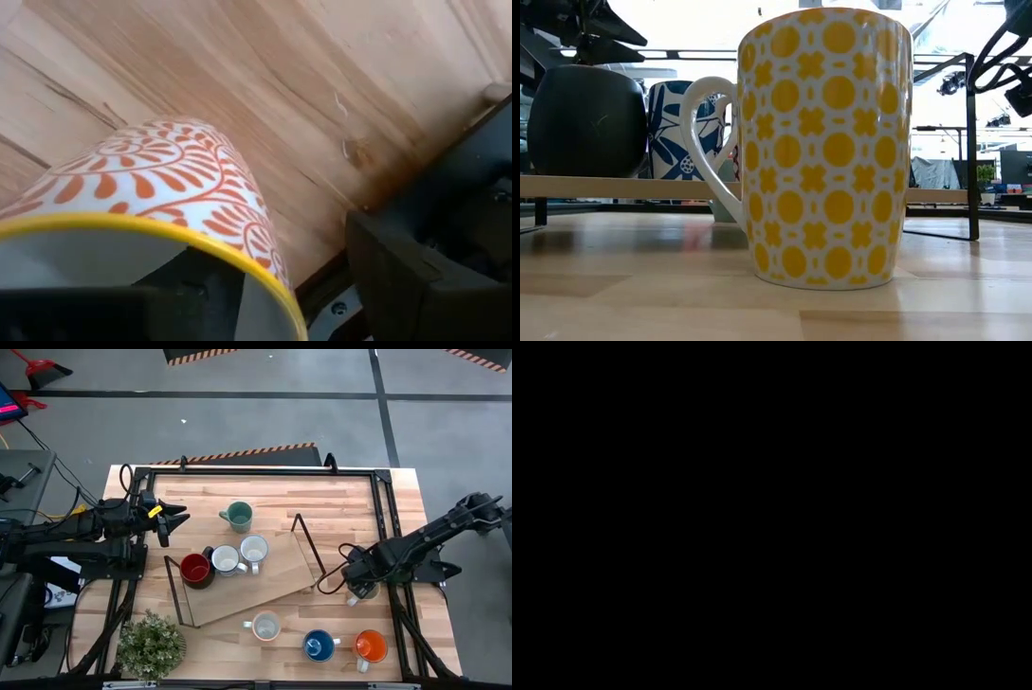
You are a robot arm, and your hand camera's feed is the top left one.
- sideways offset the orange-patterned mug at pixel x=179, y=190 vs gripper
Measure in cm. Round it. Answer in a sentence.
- The horizontal offset in the image from the tool tip to the orange-patterned mug at pixel x=179, y=190 is 3 cm to the left.
